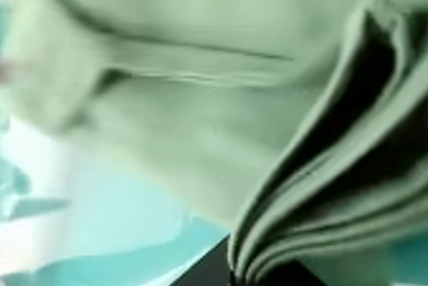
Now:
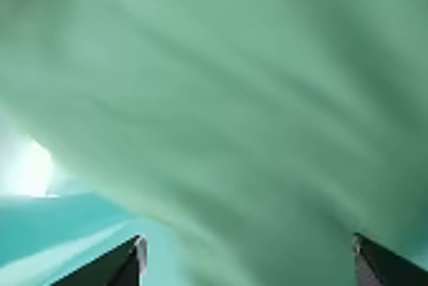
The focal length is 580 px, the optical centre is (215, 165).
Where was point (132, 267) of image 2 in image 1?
on the gripper
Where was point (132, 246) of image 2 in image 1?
on the gripper
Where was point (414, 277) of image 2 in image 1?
on the gripper
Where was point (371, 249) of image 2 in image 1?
on the gripper
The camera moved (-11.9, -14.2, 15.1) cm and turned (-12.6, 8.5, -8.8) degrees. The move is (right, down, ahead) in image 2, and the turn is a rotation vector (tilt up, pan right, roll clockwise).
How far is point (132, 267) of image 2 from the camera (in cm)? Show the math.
In image 1: it moves with the camera, so can't triangulate
Estimated depth ≈ 15.5 cm
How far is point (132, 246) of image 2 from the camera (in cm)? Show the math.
In image 1: it moves with the camera, so can't triangulate
Estimated depth ≈ 16.0 cm
